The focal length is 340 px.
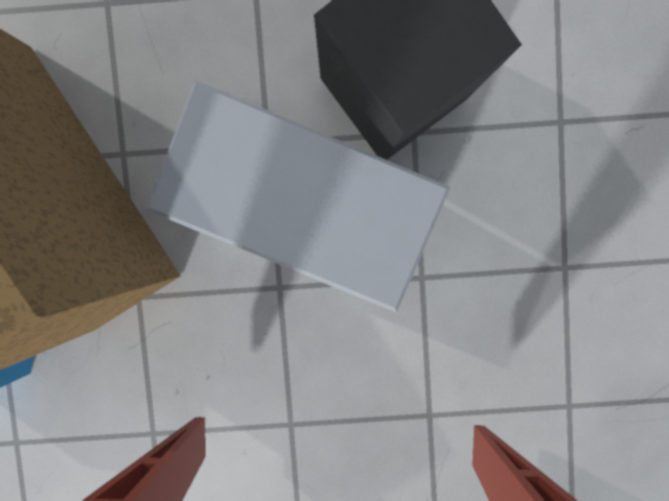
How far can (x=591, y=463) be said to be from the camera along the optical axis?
14.0cm

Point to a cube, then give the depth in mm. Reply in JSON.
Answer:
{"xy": [408, 62], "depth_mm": 91}

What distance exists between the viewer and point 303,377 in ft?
0.45

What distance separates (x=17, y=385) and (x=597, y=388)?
0.24 meters

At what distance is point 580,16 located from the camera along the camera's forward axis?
12.9 centimetres

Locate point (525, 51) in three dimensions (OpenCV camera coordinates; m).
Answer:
(0.073, -0.076, 0.130)

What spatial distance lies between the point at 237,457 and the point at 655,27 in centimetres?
23.5

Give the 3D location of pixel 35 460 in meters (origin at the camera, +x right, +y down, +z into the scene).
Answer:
(-0.124, 0.087, 0.141)

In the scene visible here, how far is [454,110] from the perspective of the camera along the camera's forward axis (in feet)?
0.43

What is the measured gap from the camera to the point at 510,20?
129 mm

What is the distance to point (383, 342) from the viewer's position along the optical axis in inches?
5.39

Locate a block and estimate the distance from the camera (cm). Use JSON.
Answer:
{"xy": [296, 196], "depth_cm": 10.5}

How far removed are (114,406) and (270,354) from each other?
0.222 ft

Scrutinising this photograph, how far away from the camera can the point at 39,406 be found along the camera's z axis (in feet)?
0.46

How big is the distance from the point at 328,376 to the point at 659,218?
0.475 feet

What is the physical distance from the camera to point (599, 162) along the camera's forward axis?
0.13 metres
